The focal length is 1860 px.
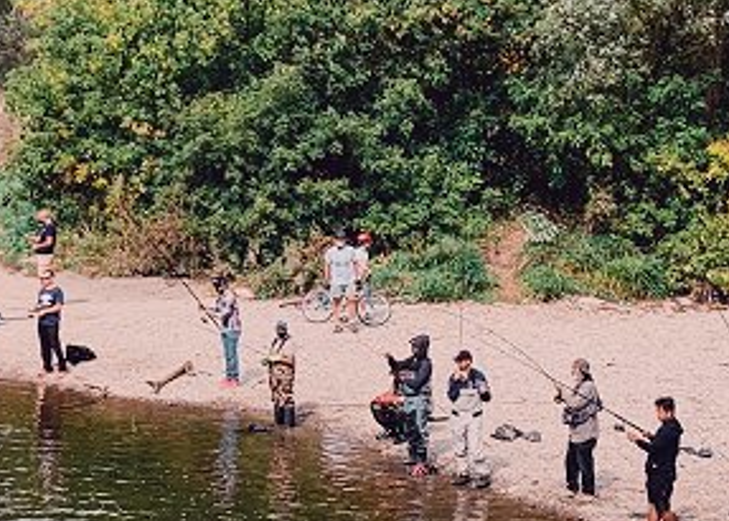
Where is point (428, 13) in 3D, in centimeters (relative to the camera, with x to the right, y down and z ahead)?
(123, -478, 3610)

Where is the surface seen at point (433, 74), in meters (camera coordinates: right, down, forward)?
(1.34, -3.65, 36.66)

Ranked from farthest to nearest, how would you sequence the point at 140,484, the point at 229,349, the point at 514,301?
the point at 514,301, the point at 229,349, the point at 140,484

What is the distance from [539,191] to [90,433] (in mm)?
14375

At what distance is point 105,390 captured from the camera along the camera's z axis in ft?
96.7

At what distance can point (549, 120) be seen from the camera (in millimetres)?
36489

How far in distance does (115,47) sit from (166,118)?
5.95ft

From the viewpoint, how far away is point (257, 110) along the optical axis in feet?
118

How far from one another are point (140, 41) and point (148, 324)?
705cm

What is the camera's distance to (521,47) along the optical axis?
123ft

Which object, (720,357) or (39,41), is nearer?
(720,357)

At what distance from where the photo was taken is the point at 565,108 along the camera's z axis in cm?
3666

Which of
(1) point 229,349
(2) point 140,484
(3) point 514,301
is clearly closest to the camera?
(2) point 140,484

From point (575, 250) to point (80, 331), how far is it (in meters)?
9.79

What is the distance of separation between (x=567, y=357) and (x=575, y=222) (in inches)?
293

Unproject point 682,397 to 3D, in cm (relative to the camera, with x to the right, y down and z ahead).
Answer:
(463, 200, 2788)

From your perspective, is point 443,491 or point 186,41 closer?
point 443,491

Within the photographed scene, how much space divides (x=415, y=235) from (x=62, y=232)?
745 cm

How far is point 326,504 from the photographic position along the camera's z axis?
921 inches

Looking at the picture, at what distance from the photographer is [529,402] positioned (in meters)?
28.0

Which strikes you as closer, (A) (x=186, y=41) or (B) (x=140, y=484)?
(B) (x=140, y=484)

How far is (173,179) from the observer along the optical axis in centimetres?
3712

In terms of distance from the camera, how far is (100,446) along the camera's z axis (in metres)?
26.1
